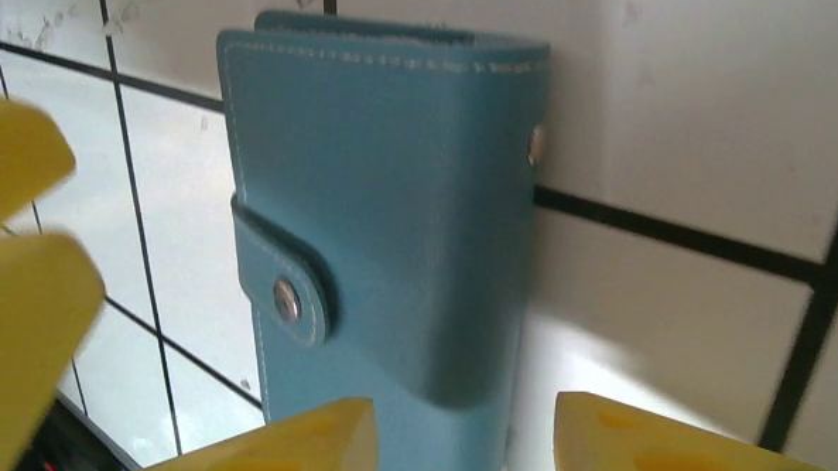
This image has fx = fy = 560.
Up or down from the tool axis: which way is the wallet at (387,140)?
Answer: Up.
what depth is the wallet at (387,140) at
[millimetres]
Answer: 90 millimetres.
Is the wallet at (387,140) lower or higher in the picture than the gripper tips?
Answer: Higher.
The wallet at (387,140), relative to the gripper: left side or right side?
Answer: Left.
